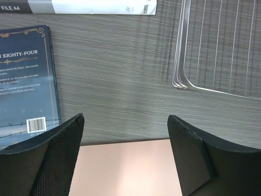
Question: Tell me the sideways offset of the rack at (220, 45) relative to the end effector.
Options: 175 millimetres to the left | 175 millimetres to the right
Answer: 175 millimetres to the right

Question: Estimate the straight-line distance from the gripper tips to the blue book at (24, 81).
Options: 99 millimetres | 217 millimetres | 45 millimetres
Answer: 217 millimetres

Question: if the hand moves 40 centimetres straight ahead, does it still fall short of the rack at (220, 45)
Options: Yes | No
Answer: No

